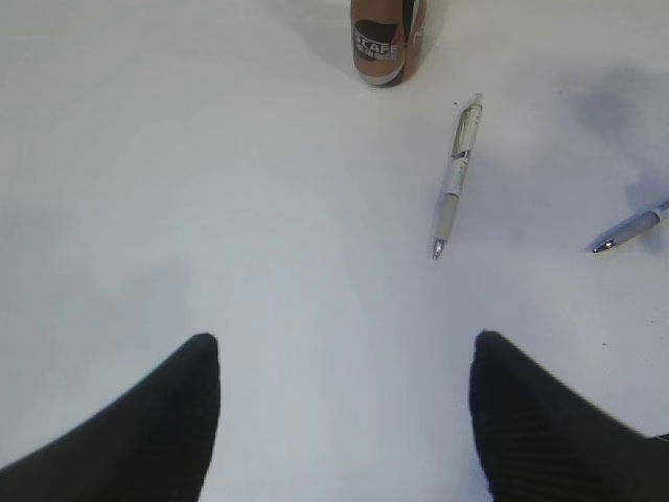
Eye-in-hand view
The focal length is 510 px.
In tool terms, how much left/right and up/down until the tool tip points at the pen seen at (470,117) in centimetres? 10.8 right, 0.9 up
In the end effector frame, what up/down move lines me up with the bottle in centimetres? 7.9 up
How far should I advance the hand so its fingertips are level with the bottle in centimetres? Digits only. 29.9
How far past the fingertips, in the pointing direction, is the pen seen at (470,117) in centimetres? Digits only. 33.4
Is the target, the bottle, left or right of where the fingers are? right
